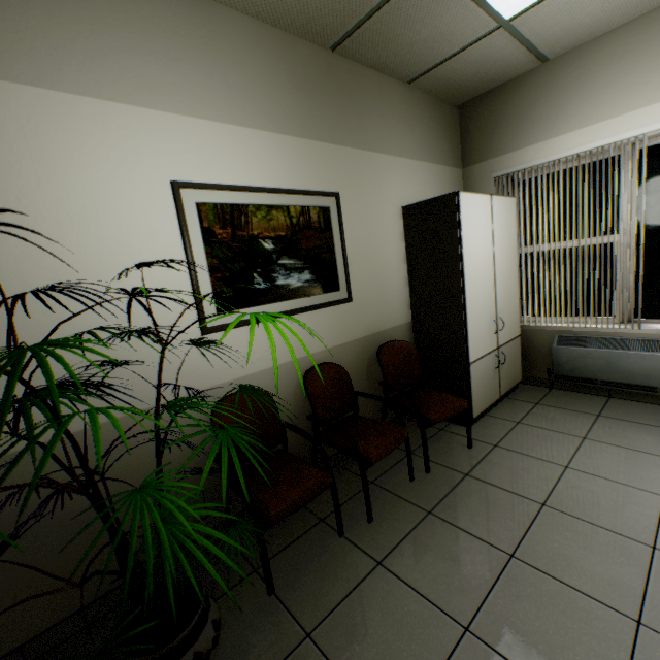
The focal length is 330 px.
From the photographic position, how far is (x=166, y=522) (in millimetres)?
958

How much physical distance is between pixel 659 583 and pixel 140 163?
3293mm

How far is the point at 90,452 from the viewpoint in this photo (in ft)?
5.53

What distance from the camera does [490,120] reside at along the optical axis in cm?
362

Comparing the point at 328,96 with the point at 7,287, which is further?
the point at 328,96

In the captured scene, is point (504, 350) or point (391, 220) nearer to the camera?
point (391, 220)

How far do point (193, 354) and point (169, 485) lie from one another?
3.97 ft

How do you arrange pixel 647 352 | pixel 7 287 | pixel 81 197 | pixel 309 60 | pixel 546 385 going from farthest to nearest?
pixel 546 385 → pixel 647 352 → pixel 309 60 → pixel 81 197 → pixel 7 287

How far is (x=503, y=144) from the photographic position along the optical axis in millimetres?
3576

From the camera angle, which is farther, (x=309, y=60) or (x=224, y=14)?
(x=309, y=60)

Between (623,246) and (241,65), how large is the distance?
3587 millimetres

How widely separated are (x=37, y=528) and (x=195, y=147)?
84.2 inches

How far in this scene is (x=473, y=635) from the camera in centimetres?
142

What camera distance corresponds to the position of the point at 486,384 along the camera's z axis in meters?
3.20

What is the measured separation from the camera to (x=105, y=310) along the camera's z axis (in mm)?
1702

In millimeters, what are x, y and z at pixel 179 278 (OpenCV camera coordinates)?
(-878, -299, 1931)

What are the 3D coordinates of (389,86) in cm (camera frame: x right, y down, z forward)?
(55, -225, 304)

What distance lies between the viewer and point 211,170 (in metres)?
2.02

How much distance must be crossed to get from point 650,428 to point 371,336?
2.40 meters

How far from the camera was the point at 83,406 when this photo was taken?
5.44ft

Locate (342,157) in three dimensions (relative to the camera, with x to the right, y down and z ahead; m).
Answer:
(0.11, -1.42, 2.71)

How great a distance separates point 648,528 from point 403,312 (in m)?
2.22

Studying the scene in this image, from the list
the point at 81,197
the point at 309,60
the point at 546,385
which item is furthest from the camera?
the point at 546,385
